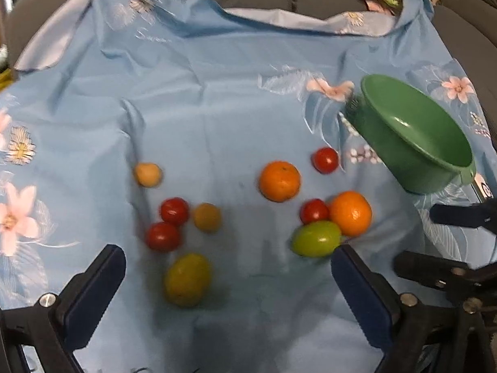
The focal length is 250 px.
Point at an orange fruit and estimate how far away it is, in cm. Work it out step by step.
Location: (279, 183)
Endpoints: (260, 175), (299, 188)
Apparent span = √((299 - 260)² + (188 - 175)²) = 41 px
Actual span ≈ 4.1 cm
Distance = focal length · actual span / apparent span = 250 · 4.1 / 41 = 25.0 cm
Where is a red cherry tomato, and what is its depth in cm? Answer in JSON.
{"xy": [313, 210], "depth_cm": 22.8}
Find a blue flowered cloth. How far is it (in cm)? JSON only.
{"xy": [135, 74], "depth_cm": 37.0}
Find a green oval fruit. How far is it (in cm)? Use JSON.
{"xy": [316, 239], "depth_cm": 20.1}
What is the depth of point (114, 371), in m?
0.132
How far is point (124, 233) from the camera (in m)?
0.186
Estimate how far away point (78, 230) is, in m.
0.206
